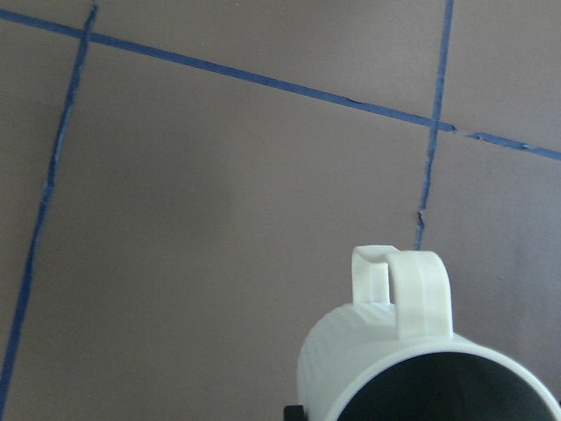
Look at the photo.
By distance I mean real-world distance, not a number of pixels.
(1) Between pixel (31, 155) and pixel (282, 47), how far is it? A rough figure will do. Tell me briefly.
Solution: Straight-line distance, pixel (282, 47) to pixel (31, 155): 11 inches.
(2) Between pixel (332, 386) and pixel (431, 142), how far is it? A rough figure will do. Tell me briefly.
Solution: Straight-line distance, pixel (431, 142) to pixel (332, 386): 16 inches.
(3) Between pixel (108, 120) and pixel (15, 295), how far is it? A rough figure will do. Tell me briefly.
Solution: Straight-line distance, pixel (15, 295) to pixel (108, 120): 8 inches.
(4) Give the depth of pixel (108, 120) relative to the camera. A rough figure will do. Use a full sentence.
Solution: Seen from the camera, pixel (108, 120) lies at a depth of 17 inches.
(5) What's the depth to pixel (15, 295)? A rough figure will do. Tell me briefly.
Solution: The range from the camera to pixel (15, 295) is 16 inches.
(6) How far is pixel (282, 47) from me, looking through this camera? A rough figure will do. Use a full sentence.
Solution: From where the picture was taken, pixel (282, 47) is about 18 inches away.
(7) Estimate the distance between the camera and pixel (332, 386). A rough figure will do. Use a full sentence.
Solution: From where the picture was taken, pixel (332, 386) is about 6 inches away.
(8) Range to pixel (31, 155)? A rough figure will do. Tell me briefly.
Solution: The distance between the lens and pixel (31, 155) is 16 inches.
